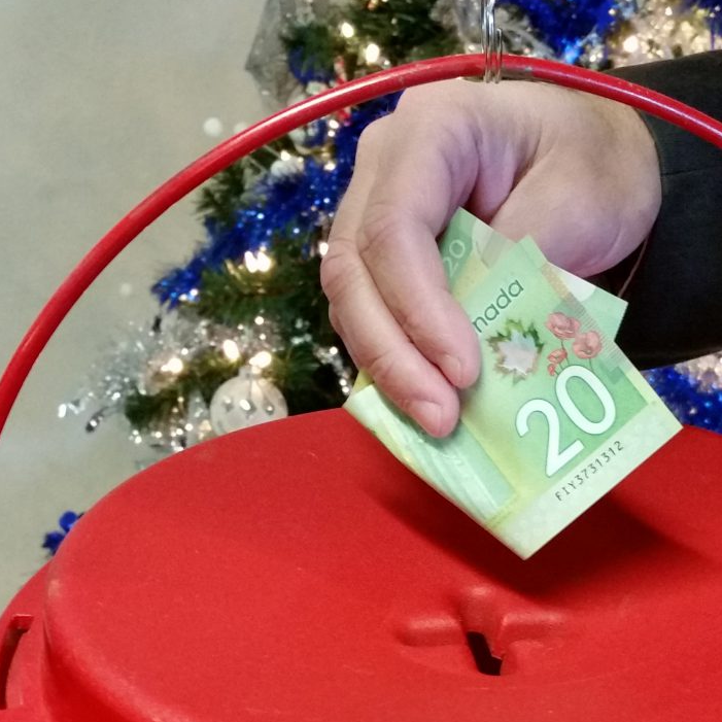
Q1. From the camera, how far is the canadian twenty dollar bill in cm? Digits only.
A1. 51.3

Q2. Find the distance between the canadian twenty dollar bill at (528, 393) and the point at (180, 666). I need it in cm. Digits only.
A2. 14.0

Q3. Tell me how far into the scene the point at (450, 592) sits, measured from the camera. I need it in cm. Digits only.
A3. 50.4

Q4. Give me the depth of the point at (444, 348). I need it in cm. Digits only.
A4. 50.5

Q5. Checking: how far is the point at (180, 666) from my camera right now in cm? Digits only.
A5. 45.0

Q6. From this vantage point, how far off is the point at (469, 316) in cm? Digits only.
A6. 51.8

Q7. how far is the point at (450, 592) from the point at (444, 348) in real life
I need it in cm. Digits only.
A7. 7.5

